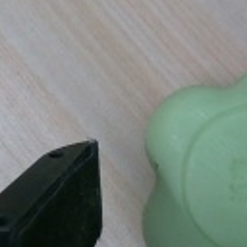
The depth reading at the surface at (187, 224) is 4 inches.
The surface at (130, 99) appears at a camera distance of 6 inches.
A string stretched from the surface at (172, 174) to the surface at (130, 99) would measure 2 inches.
